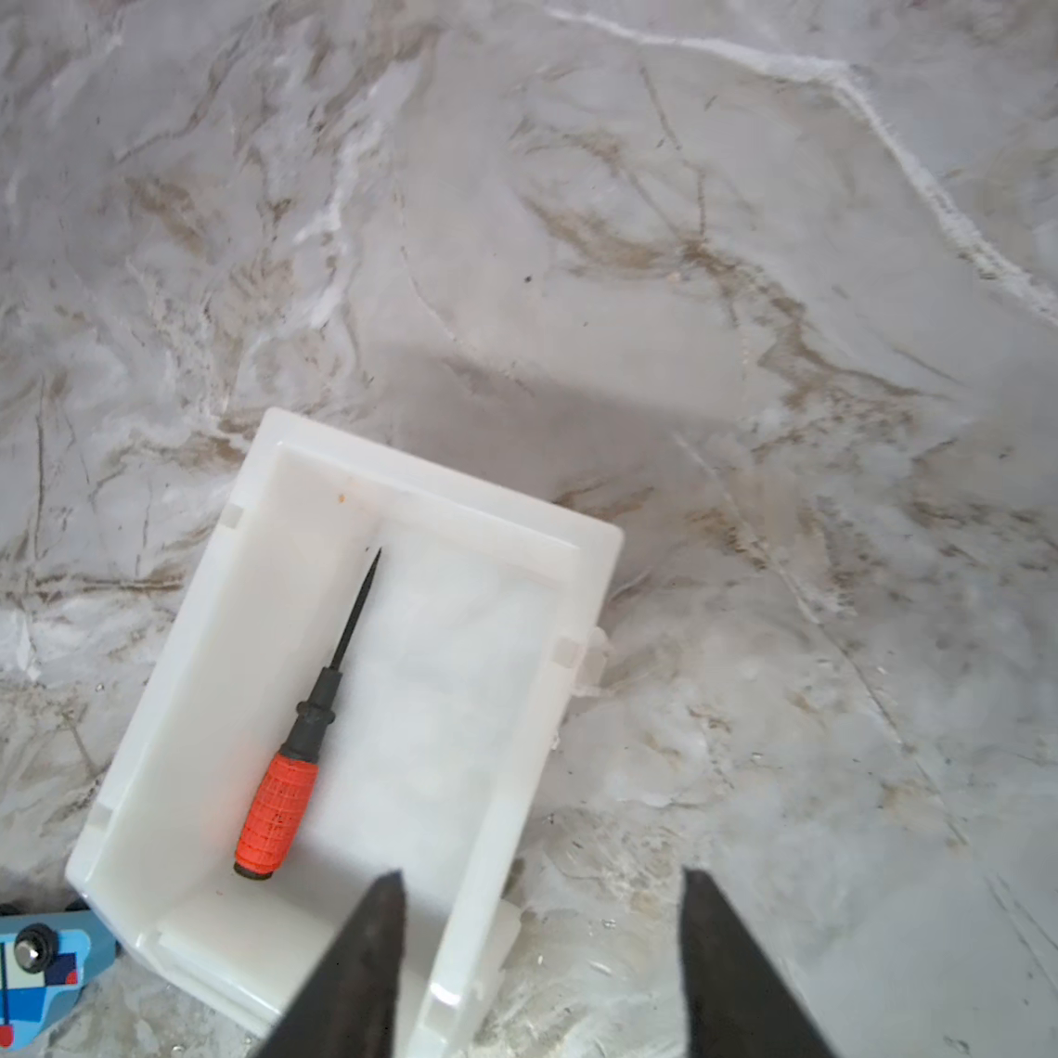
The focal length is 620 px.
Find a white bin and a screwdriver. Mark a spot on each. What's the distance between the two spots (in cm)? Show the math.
White bin: pixel (473, 643), depth ≈ 25.1 cm
Screwdriver: pixel (275, 814), depth ≈ 23.3 cm
Difference in the image plane ≈ 9.2 cm
Depth difference = 25.1 - 23.3 = 1.8 cm
Straight-line distance = √(difference in the image plane² + depth difference²) = √(9.2² + 1.8²) = 9.4 cm
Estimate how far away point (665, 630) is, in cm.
24.0
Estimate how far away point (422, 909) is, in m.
0.235
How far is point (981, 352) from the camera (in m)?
0.240
